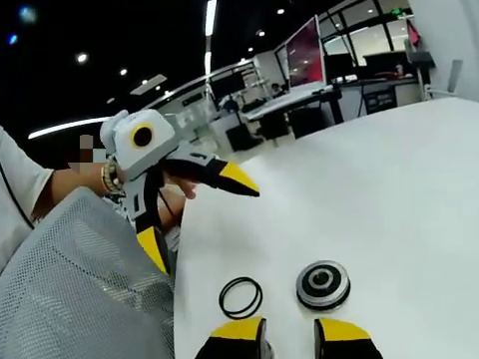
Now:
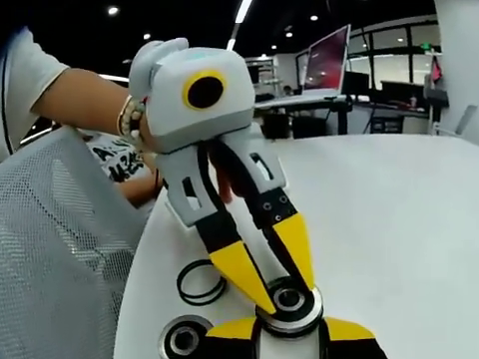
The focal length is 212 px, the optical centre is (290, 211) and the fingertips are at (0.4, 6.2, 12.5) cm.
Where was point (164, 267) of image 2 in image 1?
[205, 291]
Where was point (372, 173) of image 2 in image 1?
[372, 157]
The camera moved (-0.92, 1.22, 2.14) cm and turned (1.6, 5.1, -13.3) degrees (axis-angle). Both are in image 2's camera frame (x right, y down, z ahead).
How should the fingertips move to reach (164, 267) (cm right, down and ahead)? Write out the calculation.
Match in image 1: (205, 291)
Lens distortion: too large to triangulate
Estimated depth ≈ 17.1 cm
Right of the camera ≈ -12.0 cm
Down from the camera ≈ 5.4 cm
Offset = (right, down, depth) - fingertips = (-12.0, 5.4, 17.1) - (0.4, 6.2, 12.5) = (-12.4, -0.8, 4.6) cm
Between the fingers? no
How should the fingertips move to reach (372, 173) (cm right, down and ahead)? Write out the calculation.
Match in image 1: (372, 157)
Lens distortion: too large to triangulate
Estimated depth ≈ 32.5 cm
Right of the camera ≈ 13.5 cm
Down from the camera ≈ -6.3 cm
Offset = (right, down, depth) - fingertips = (13.5, -6.3, 32.5) - (0.4, 6.2, 12.5) = (13.1, -12.5, 20.0) cm
Between the fingers? no
